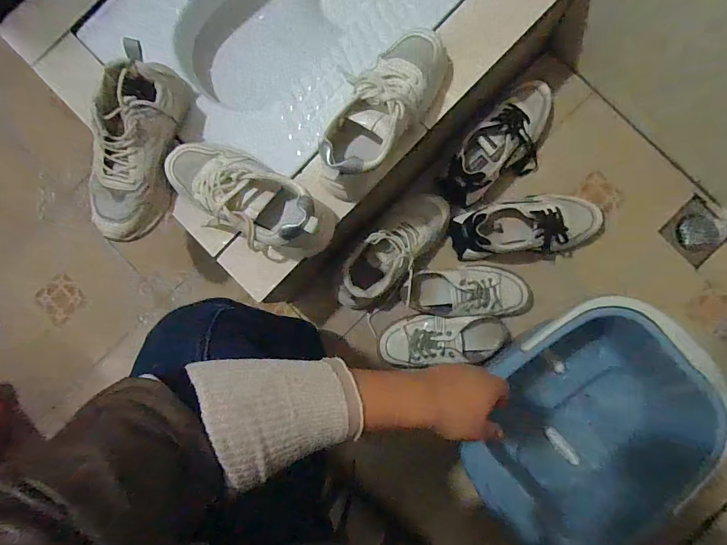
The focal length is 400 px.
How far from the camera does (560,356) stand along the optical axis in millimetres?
741

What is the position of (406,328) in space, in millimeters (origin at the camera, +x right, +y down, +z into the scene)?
(81, 104, 736)

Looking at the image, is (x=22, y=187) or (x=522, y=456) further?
(x=22, y=187)

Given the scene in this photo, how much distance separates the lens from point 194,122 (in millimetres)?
606

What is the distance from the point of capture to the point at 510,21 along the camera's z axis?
645 mm

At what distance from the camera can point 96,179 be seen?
22.06 inches

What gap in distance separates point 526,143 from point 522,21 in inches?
7.55

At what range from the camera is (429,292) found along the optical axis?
0.74 meters

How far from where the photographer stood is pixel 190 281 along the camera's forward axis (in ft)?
2.66

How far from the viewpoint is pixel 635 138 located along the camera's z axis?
2.471ft

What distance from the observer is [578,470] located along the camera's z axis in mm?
718

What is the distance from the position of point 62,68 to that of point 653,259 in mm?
1112

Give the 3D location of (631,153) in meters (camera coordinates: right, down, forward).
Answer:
(0.517, -0.229, 0.762)

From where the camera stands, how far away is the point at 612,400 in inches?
27.35

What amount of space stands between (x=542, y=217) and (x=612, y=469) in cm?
44.9

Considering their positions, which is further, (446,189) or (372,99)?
(446,189)

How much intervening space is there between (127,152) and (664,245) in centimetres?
95.2

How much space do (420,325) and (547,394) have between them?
282 mm

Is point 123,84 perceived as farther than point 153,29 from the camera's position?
No

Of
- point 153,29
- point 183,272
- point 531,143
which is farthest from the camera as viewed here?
point 183,272

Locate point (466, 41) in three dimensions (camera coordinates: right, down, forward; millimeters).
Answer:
(176, -396, 676)

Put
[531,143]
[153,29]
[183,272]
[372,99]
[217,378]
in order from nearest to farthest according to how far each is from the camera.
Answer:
1. [217,378]
2. [372,99]
3. [153,29]
4. [531,143]
5. [183,272]

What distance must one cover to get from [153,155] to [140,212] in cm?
8.6
